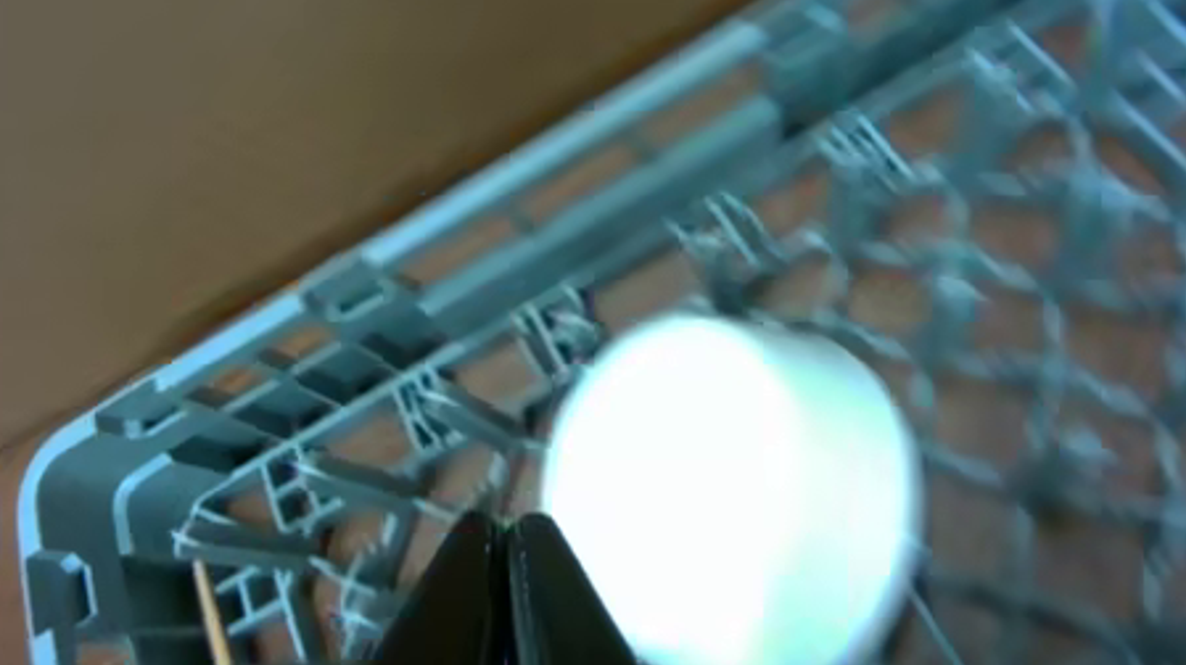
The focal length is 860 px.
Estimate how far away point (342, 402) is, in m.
0.384
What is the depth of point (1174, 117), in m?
0.323
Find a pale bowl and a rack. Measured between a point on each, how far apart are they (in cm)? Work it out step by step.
Pale bowl: pixel (727, 500), depth ~ 24.0 cm
Rack: pixel (299, 339), depth ~ 34.2 cm
Offset in the image plane ~ 14.8 cm
Depth offset = 34.2 - 24.0 = 10.2 cm
Straight-line distance = sqrt(offset in the image plane**2 + depth offset**2) = sqrt(14.8**2 + 10.2**2) = 18.0 cm
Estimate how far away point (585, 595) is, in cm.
7.3
